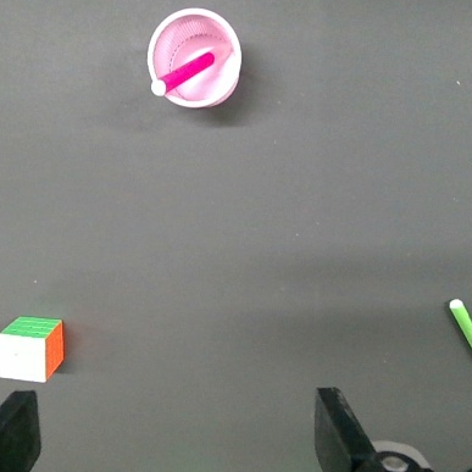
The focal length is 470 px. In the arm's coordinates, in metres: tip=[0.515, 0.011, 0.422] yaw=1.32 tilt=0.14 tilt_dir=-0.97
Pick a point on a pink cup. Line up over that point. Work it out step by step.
Pink cup: at (189, 34)
Going straight down, the gripper lands at: (233, 224)
Gap right in the picture ≈ -0.042 m
Gap up in the picture ≈ 0.209 m
Picture right, in the arm's axes = (cos(yaw), sin(yaw)) = (cos(1.32), sin(1.32)) = (0.248, 0.969)
Picture up, in the arm's axes = (-sin(yaw), cos(yaw)) = (-0.969, 0.248)
Move = gap right · picture right + gap up · picture up = -0.042 · (0.248, 0.969) + 0.209 · (-0.969, 0.248) = (-0.213, 0.011) m
New position = tip + move = (0.515, 0.011) + (-0.213, 0.011) = (0.302, 0.022) m
Length of the move = √((-0.213)² + 0.011²) = 0.213 m
Lined up before moving (within 0.02 m)? 0.213 ≥ 0.02, so no
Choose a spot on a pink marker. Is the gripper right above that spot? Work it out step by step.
Pink marker: at (171, 81)
Going straight down, the gripper lands at: (233, 224)
Gap right in the picture ≈ -0.053 m
Gap up in the picture ≈ 0.155 m
Picture right, in the arm's axes = (cos(yaw), sin(yaw)) = (cos(1.32), sin(1.32)) = (0.248, 0.969)
Picture up, in the arm's axes = (-sin(yaw), cos(yaw)) = (-0.969, 0.248)
Move = gap right · picture right + gap up · picture up = -0.053 · (0.248, 0.969) + 0.155 · (-0.969, 0.248) = (-0.163, -0.013) m
New position = tip + move = (0.515, 0.011) + (-0.163, -0.013) = (0.352, -0.002) m
Length of the move = √((-0.163)² + (-0.013)²) = 0.164 m
Lined up (within 0.02 m)? 0.164 ≥ 0.02, so no
